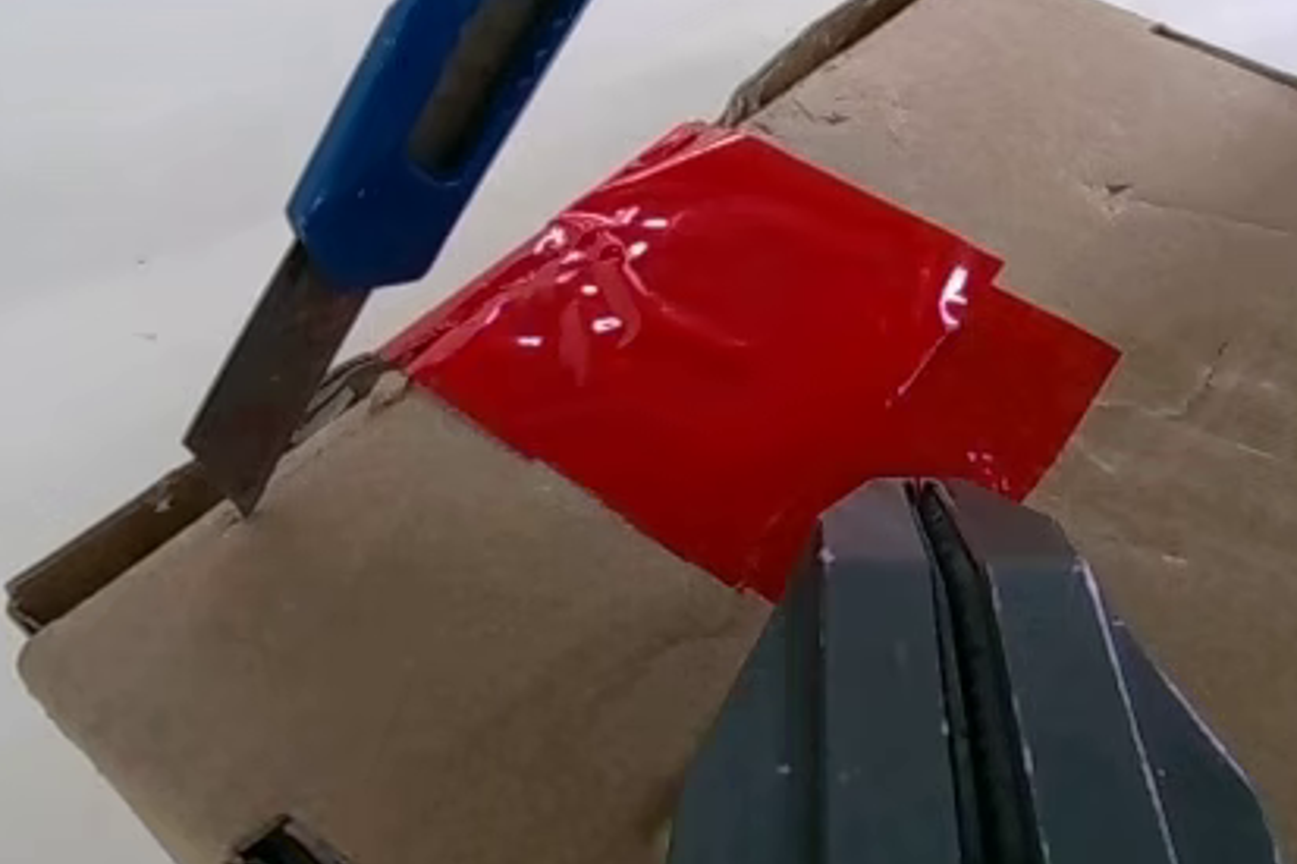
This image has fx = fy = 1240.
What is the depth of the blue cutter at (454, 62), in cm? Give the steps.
Actual size ~ 1.2 cm
Edges: (385, 21), (525, 105)
Size in pixels = sqrt((525 - 385)**2 + (105 - 21)**2) = 163 px
Depth = focal length * actual size / size in pixels = 1240 * 1.2 / 163 = 9.1 cm
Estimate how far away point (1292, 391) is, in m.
0.124
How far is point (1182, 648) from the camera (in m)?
0.104
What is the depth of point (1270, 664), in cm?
10.4
